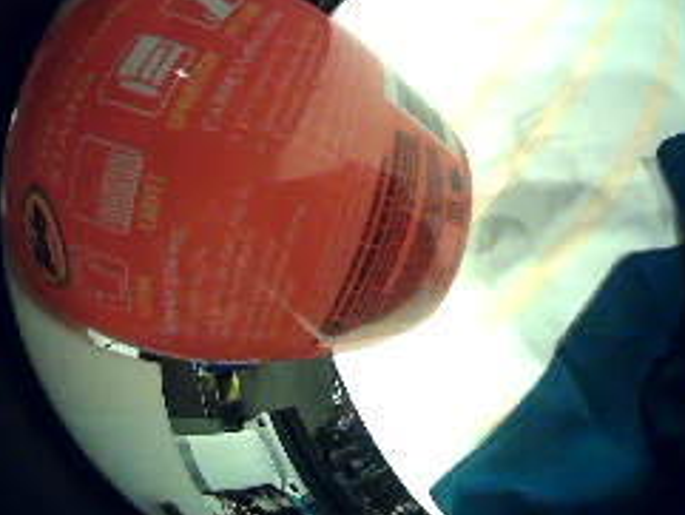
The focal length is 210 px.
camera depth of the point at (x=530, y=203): 4.0 in
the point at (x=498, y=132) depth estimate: 4.5 in
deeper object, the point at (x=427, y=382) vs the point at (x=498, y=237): The point at (x=427, y=382)
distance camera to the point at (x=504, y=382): 4.3 in
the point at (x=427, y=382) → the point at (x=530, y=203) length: 6.2 in
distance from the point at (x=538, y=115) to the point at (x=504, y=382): 7.6 in
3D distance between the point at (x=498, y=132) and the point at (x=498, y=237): 3.3 in
